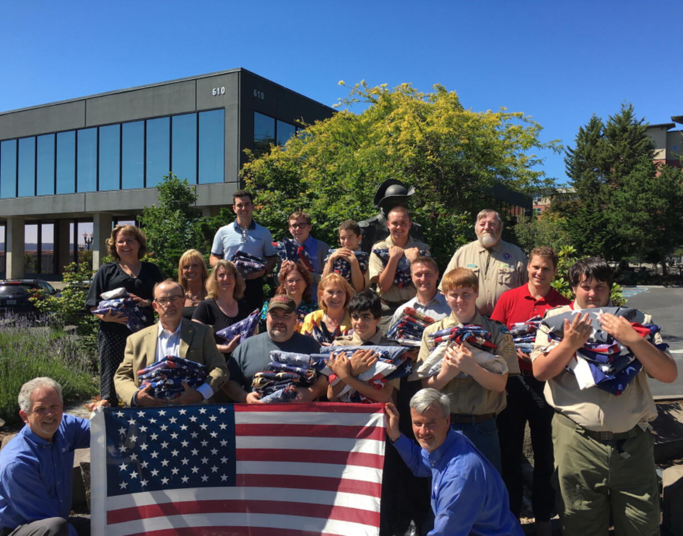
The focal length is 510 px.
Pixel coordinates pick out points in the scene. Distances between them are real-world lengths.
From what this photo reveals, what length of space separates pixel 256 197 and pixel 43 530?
25.5 ft

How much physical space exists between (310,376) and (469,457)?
126 cm

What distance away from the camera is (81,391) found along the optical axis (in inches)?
303

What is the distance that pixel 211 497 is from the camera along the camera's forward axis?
11.6 ft

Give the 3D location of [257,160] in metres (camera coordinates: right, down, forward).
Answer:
(-4.15, -5.31, 24.97)

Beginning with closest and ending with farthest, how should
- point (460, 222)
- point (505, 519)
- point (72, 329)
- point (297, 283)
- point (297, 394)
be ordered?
point (505, 519) → point (297, 394) → point (297, 283) → point (460, 222) → point (72, 329)

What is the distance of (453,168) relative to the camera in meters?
22.2

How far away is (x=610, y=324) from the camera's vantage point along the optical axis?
3.15m

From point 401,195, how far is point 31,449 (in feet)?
17.0

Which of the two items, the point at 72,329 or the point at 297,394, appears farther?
the point at 72,329

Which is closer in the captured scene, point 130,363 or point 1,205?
point 130,363

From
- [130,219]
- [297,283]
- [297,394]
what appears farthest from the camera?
[130,219]

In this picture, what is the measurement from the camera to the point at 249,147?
27484 millimetres

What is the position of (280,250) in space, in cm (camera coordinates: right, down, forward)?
(-73, -21, 611)

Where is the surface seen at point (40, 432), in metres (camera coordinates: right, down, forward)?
(-2.13, 1.17, 3.60)

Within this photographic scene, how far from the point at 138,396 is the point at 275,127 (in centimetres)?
2726

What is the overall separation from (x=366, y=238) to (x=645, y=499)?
4.27 meters

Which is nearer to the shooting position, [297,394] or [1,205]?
[297,394]

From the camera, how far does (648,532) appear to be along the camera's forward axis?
3232 millimetres

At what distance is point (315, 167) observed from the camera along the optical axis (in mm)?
21938

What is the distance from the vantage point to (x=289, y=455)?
3.55 metres

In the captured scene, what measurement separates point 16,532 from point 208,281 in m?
2.40

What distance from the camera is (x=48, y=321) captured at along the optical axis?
1116 centimetres
